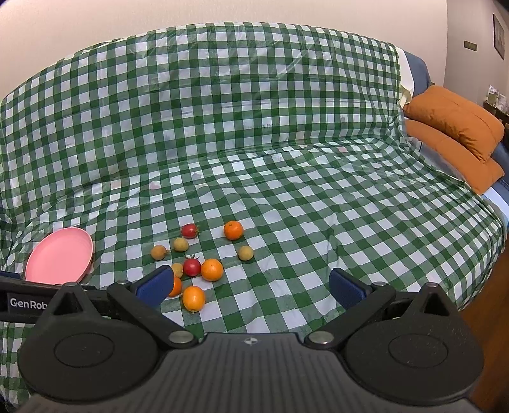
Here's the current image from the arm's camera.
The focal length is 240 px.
<question>From this photo, how wide is the orange at (x=212, y=271)? Answer in a sentence.</question>
<answer>The width across the orange at (x=212, y=271) works out to 3.8 centimeters.</answer>
<question>Give me the range from the camera to the pink plate at (x=60, y=258). Answer in a sentence.</question>
<answer>The distance from the camera to the pink plate at (x=60, y=258) comes out to 41.1 centimeters.</answer>
<question>Which sits in front relative to the camera, the orange at (x=212, y=271) or the red tomato at (x=190, y=230)? Answer in a sentence.</question>
<answer>Checking the orange at (x=212, y=271) against the red tomato at (x=190, y=230), the one with less depth is the orange.</answer>
